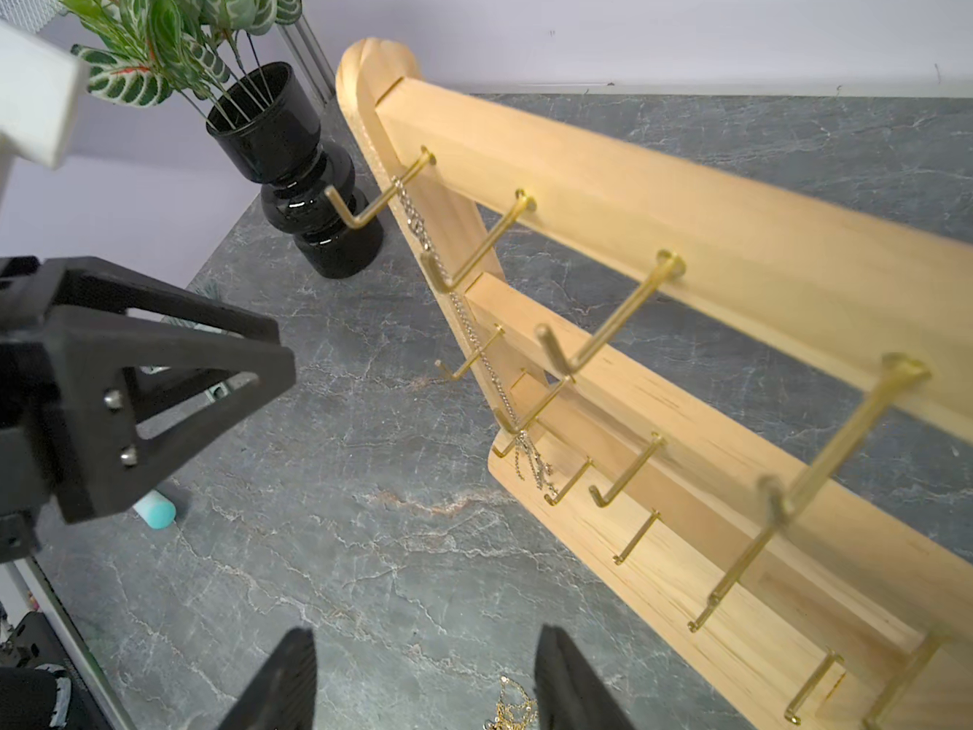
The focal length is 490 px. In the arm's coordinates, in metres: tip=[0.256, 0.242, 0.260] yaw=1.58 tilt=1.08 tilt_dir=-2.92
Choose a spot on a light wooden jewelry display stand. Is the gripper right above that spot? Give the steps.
Light wooden jewelry display stand: pixel (778, 281)
Where the gripper would land: (582, 705)
Offset right in the image ~ 0.074 m
Offset up in the image ~ 0.050 m
Image right, in the arm's axes = (cos(yaw), sin(yaw)) = (cos(1.58), sin(1.58)) = (-0.009, 1.000)
Image up, in the arm's axes = (-sin(yaw), cos(yaw)) = (-1.000, -0.009)
Move = offset right * image right + offset up * image up = 0.074 * (-0.009, 1.000) + 0.050 * (-1.000, -0.009) = (-0.051, 0.074) m
Target = tip + move = (0.256, 0.242) + (-0.051, 0.074) = (0.205, 0.316) m
Length of the move = sqrt((-0.051)**2 + 0.074**2) = 0.090 m
Lined up (within 0.02 m)? 0.090 >= 0.02, so no
